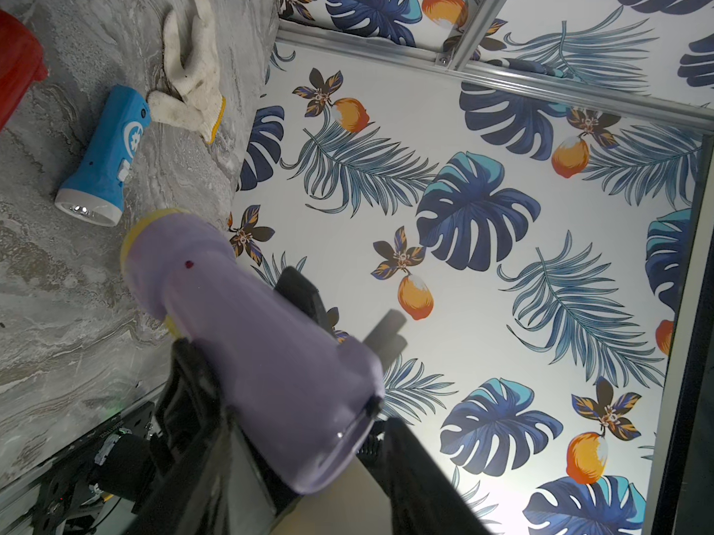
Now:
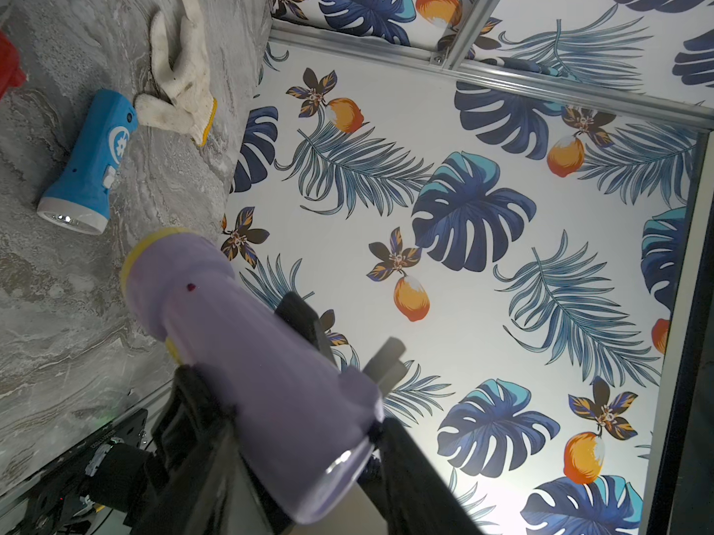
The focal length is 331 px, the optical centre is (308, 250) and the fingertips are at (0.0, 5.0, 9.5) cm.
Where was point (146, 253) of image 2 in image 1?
[146, 232]
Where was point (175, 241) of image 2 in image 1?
[176, 221]
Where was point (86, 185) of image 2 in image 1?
[102, 178]
